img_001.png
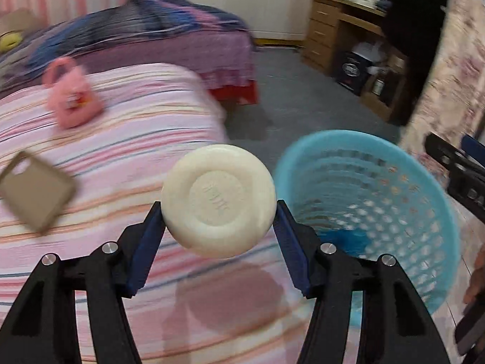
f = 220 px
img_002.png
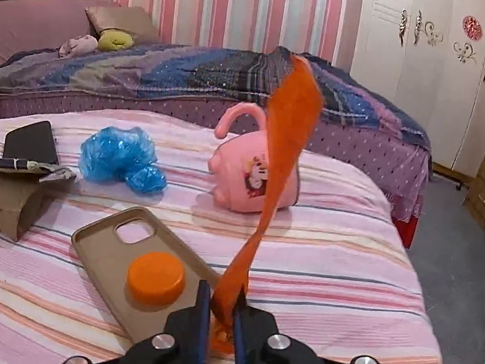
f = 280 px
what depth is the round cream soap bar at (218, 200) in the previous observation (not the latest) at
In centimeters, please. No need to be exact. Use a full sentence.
The round cream soap bar at (218, 200) in the previous observation (not the latest) has a depth from the camera of 10 cm.
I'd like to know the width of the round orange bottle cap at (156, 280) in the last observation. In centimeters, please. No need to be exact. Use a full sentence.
The breadth of the round orange bottle cap at (156, 280) in the last observation is about 4 cm.
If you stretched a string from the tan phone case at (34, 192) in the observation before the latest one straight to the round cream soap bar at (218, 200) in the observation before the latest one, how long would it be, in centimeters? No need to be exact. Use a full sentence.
In the real scene, the tan phone case at (34, 192) in the observation before the latest one and the round cream soap bar at (218, 200) in the observation before the latest one are separated by 22 cm, point to point.
